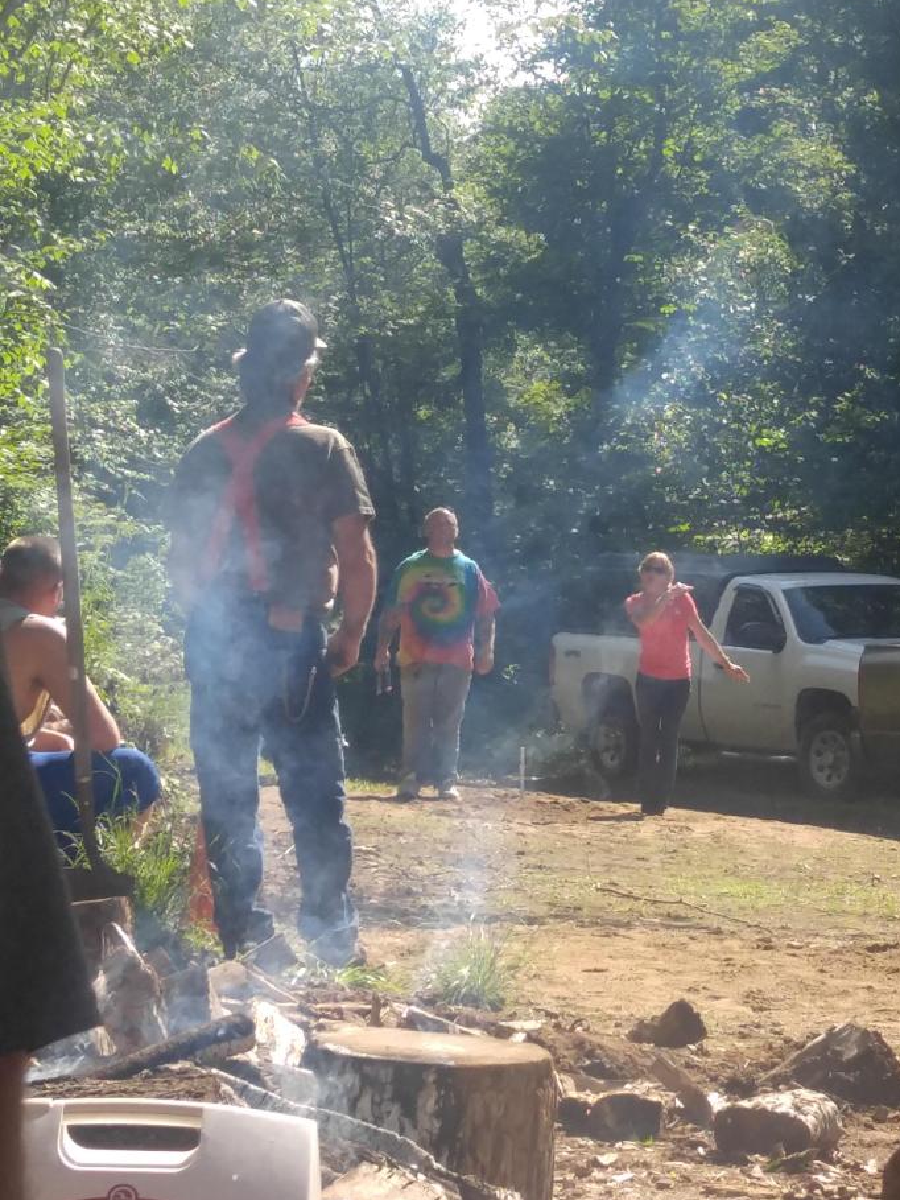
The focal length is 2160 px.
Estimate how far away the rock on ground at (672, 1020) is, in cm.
702.3
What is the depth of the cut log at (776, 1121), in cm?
591.0
